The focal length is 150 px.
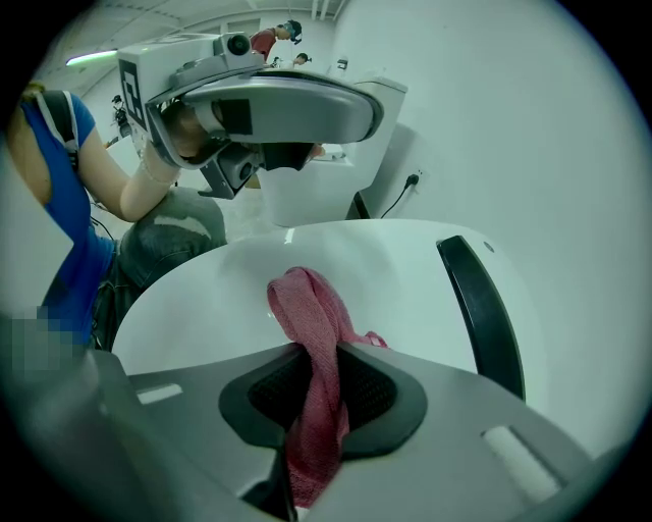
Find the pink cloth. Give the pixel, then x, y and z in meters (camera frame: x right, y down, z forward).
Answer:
(307, 307), at (-0.013, 0.029, 0.106)

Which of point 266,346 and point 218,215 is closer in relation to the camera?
point 266,346

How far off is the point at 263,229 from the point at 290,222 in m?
0.16

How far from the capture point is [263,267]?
0.15 m

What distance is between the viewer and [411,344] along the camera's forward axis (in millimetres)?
114

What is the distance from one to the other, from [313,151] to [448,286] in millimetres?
186

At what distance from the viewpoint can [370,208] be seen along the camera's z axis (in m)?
0.81

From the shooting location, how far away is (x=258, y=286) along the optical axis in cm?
14.2

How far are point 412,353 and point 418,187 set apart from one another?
556 mm

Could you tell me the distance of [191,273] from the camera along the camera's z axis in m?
0.15

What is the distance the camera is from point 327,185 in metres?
0.58

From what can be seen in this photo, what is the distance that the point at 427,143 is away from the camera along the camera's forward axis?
37.6 centimetres

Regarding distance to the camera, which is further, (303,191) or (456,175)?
(303,191)

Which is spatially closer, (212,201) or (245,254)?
(245,254)

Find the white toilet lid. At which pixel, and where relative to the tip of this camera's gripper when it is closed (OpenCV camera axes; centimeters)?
(205, 297), offset (-11.8, -2.1, 2.8)

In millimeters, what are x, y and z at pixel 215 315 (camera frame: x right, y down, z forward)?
(-106, 47, 126)

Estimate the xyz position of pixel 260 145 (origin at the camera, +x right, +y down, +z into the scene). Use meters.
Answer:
(-0.060, -0.110, 0.112)

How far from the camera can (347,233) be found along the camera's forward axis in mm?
178

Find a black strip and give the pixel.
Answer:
(479, 307)
